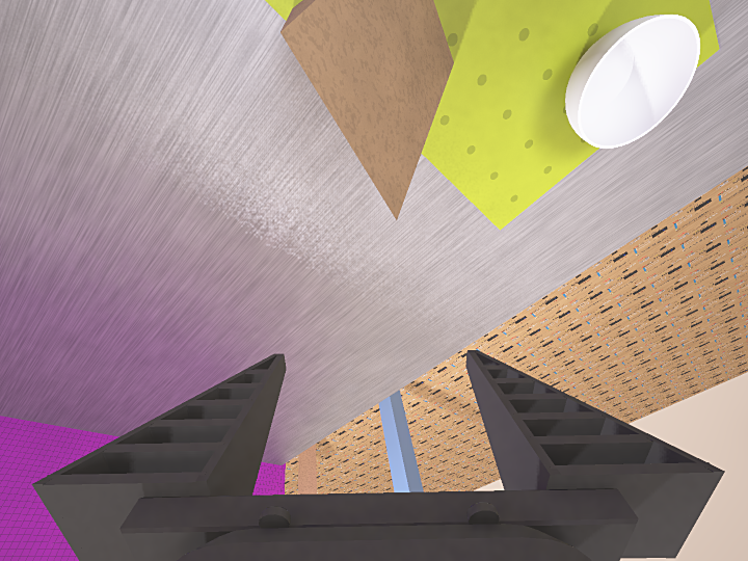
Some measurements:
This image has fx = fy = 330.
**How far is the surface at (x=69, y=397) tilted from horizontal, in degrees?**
0

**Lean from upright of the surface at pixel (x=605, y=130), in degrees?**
21

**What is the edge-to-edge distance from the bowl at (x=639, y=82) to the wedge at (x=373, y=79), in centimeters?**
11.2

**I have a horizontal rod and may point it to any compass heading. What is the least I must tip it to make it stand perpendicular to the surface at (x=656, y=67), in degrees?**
27

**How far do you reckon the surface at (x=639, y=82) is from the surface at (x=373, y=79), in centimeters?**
32.2

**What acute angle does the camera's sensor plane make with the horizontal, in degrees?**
42

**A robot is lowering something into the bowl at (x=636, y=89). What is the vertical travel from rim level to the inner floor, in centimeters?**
4.9

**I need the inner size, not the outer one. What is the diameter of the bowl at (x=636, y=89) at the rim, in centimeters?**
10.2

